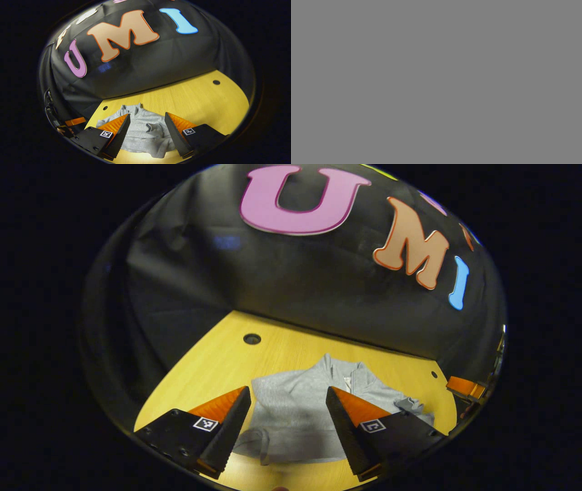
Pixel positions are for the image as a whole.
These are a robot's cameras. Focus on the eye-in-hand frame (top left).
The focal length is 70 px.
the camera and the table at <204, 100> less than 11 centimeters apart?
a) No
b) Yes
a)
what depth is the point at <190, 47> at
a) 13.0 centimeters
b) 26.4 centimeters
b)
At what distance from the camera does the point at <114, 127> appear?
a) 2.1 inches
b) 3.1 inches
b)
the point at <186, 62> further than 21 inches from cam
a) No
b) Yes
a)
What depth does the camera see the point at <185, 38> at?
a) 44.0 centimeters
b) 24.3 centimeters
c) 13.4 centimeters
b)
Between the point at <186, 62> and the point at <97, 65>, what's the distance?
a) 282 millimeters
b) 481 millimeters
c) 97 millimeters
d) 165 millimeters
b)
